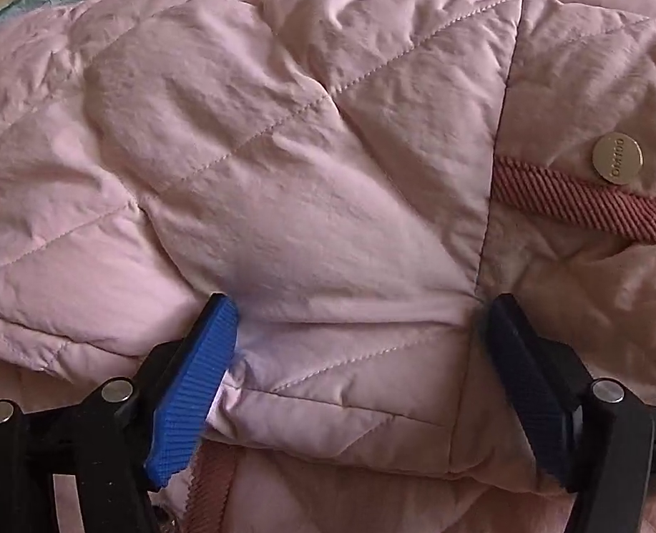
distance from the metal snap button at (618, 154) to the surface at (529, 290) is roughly 39 mm
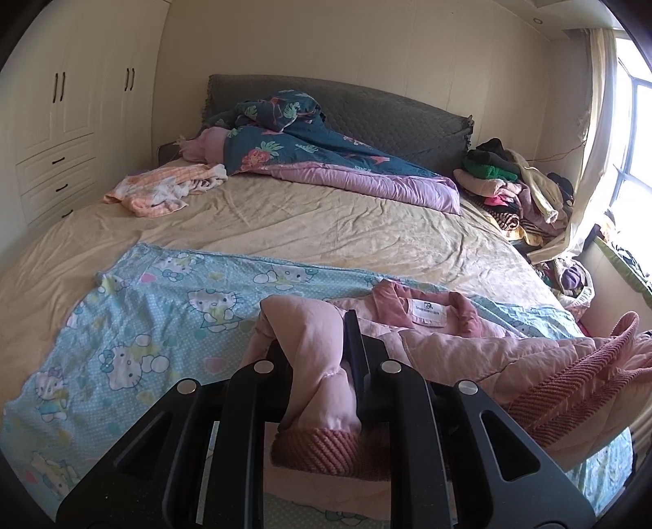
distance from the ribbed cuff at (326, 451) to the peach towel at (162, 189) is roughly 951 mm
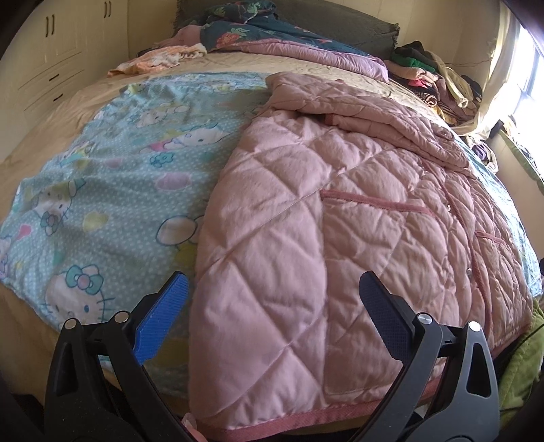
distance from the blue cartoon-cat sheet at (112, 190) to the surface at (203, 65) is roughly 782 mm
